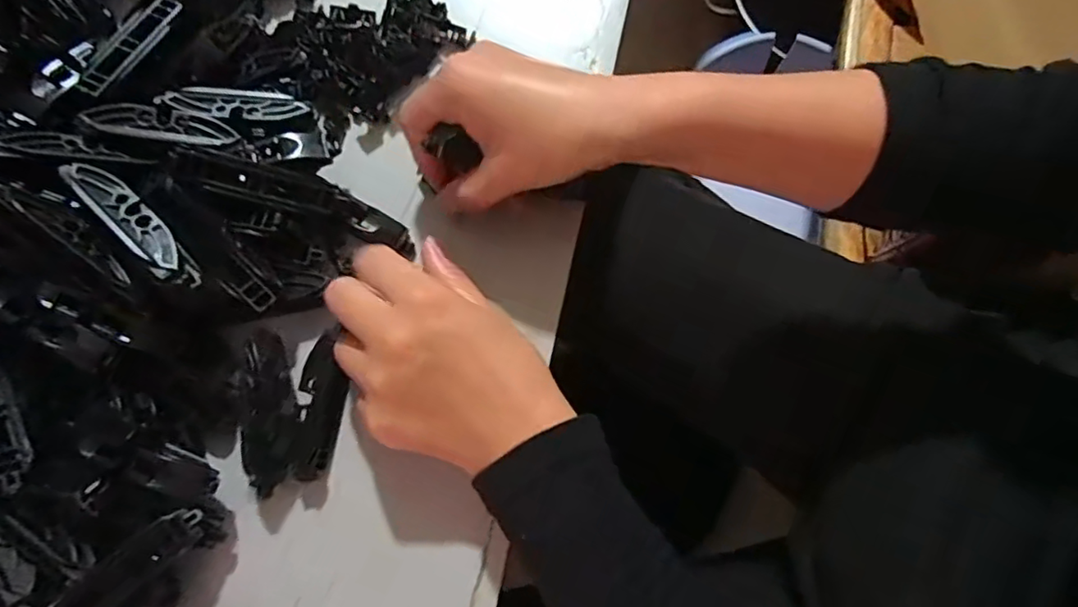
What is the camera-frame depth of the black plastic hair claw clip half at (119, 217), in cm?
26.5
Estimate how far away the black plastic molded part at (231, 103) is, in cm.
32.3
